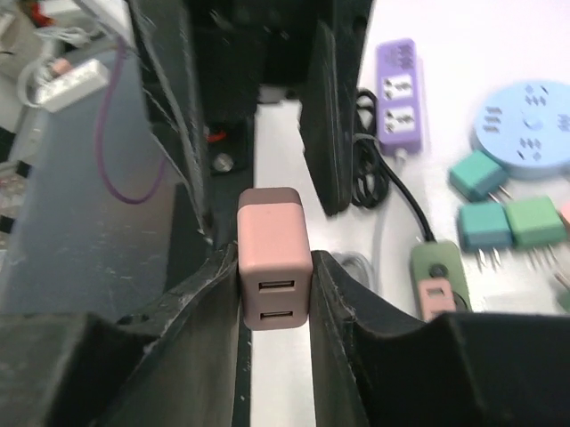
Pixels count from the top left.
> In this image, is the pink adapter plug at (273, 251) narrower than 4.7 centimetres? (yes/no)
Yes
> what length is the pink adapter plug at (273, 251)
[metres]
Measured end to end, the pink adapter plug at (273, 251) is approximately 0.054 metres.
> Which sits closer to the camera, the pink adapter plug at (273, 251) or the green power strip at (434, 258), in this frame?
Looking at the pink adapter plug at (273, 251) and the green power strip at (434, 258), the camera sits closer to the pink adapter plug.
